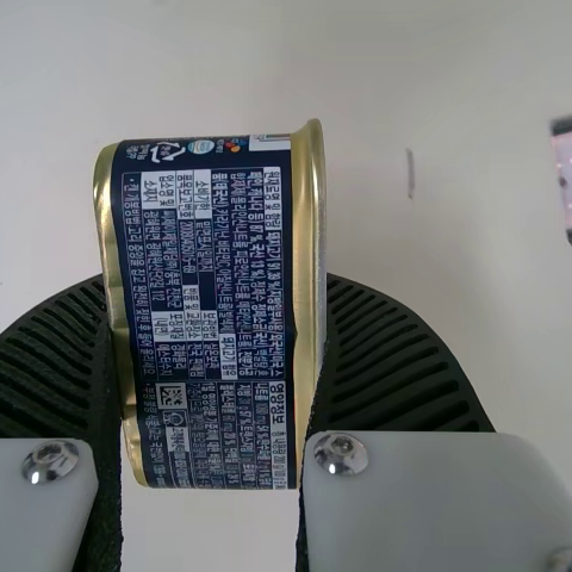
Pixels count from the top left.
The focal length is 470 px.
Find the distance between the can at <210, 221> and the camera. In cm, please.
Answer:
about 9.4 centimeters
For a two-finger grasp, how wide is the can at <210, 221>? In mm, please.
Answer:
about 46 millimeters
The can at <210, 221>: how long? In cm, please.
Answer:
about 8.0 centimeters
